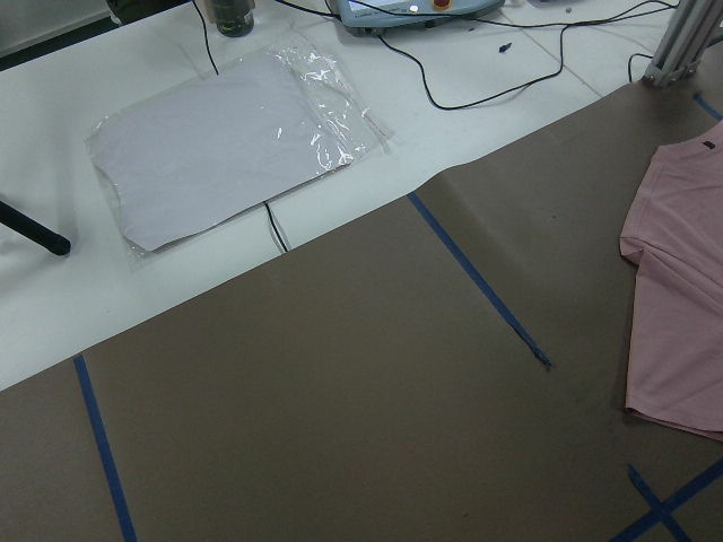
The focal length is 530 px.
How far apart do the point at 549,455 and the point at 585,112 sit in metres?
0.441

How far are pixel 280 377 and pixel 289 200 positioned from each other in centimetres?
31.7

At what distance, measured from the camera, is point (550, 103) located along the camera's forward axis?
82.9 centimetres

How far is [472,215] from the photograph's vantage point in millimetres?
602

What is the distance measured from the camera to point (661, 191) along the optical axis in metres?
0.606

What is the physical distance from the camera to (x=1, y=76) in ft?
3.065

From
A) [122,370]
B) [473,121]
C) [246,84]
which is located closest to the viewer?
[122,370]

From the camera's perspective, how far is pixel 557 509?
0.445 metres

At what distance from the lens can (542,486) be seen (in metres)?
0.455

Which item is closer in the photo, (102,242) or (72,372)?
(72,372)

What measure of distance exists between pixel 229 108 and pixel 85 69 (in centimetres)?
30.4

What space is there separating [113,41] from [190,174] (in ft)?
1.285

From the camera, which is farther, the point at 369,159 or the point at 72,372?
the point at 369,159

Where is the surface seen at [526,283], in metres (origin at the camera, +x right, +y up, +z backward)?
(0.174, -0.010, -0.554)

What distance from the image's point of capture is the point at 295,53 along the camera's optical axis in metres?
0.923

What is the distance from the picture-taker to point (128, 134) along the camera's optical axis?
33.04 inches

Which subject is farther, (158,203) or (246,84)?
(246,84)

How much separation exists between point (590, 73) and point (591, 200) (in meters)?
0.368

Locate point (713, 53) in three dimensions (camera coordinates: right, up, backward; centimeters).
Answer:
(48.5, 30.5, -72.0)

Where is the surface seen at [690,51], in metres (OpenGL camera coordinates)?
(0.408, 0.277, -0.648)

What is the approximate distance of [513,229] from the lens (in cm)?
58.9

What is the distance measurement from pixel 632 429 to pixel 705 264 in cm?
20.8

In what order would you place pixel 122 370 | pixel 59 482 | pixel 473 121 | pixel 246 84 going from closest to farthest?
pixel 59 482, pixel 122 370, pixel 473 121, pixel 246 84
